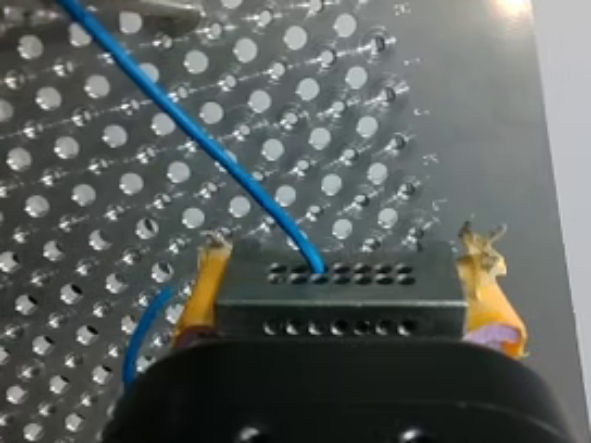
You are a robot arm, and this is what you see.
distance camera the point at (498,24)
I need it in m. Just the number.
0.28
Tell me the distance from the camera to the point at (474,44). I need it in m. Just the number.
0.29
Q: distance between the point at (311,155) and the point at (498,24) (m)? Just the number.
0.10
What is the distance between the camera and the point at (48,166) (m)? Just the number.
0.29
